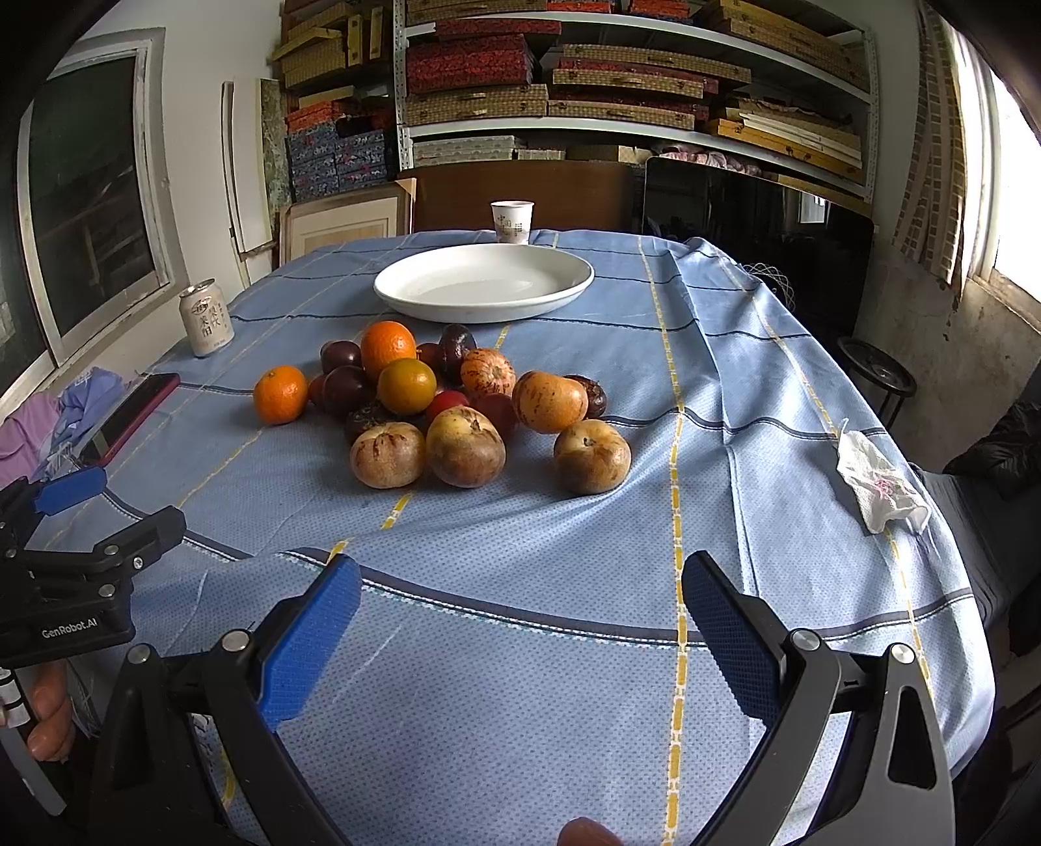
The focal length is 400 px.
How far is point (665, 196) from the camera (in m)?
1.126
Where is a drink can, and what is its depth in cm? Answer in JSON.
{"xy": [203, 312], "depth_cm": 35.9}
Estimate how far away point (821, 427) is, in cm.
26.5
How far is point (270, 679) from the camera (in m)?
0.055
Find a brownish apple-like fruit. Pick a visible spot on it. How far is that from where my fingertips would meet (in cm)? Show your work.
Where the fingertips would meet: pixel (526, 554), depth: about 12.9 cm
Brownish apple-like fruit: pixel (591, 453), depth: about 21.2 cm
Ahead = object depth - fingertip depth = 21.2 - 12.9 = 8.3 cm
Right of the fingertips: about 3.5 cm
Down from the fingertips: about -3.1 cm
Total distance = sqrt(ahead^2 + right^2 + down^2) = sqrt(8.3^2 + 3.5^2 + (-3.1)^2) = 9.5 cm
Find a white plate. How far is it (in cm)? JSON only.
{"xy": [472, 283], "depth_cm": 48.8}
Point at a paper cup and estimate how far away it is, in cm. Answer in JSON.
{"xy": [511, 215], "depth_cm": 59.6}
